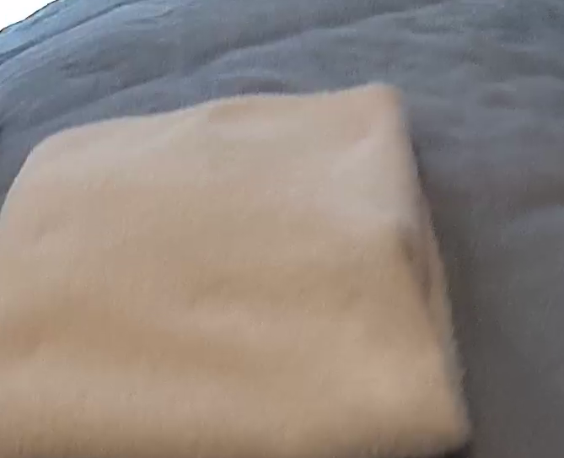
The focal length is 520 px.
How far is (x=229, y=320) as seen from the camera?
232mm

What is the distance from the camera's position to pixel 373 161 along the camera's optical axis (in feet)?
0.95

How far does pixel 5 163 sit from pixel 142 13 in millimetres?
342

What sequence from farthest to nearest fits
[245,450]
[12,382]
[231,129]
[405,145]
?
1. [231,129]
2. [405,145]
3. [12,382]
4. [245,450]

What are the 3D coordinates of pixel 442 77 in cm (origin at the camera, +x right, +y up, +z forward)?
(14.0, 13.9, 43.1)

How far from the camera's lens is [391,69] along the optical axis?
458 millimetres

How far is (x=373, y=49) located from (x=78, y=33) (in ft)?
1.73

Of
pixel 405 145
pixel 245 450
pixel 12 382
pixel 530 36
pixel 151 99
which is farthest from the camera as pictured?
pixel 151 99

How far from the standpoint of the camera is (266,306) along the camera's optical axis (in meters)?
0.23

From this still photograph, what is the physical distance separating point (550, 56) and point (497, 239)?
242 mm

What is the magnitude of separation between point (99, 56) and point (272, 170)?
1.615 feet

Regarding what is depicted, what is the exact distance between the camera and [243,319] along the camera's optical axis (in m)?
0.23

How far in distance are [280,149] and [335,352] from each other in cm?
15.1

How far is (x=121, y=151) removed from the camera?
35.5 cm

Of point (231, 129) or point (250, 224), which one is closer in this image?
point (250, 224)

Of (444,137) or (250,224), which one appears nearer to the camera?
(250,224)

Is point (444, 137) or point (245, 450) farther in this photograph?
point (444, 137)

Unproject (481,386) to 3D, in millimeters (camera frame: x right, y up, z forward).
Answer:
(98, -72, 227)

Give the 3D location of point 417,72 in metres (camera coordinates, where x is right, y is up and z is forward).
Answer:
(0.122, 0.146, 0.445)

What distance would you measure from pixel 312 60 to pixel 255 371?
373mm

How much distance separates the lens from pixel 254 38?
0.57m

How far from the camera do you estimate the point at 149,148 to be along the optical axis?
1.154 ft

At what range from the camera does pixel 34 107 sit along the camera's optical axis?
2.067ft
